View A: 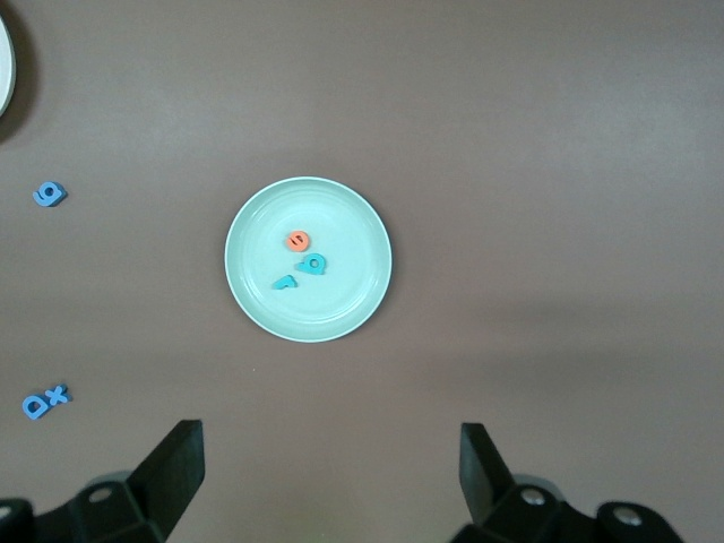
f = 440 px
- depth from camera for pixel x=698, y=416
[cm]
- 56.7 centimetres
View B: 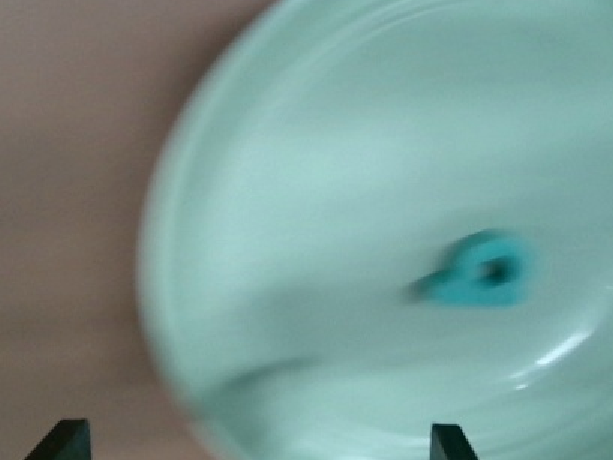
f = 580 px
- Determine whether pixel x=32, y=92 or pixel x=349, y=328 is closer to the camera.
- pixel x=32, y=92
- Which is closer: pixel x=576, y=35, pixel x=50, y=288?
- pixel x=576, y=35
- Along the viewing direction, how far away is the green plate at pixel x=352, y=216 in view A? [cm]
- 52.7 centimetres
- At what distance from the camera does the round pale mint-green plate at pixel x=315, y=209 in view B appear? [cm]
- 17.8 centimetres
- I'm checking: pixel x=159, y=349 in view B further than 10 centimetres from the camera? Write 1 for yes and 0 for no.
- 1
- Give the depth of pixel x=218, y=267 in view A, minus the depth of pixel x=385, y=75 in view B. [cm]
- 38.5 centimetres
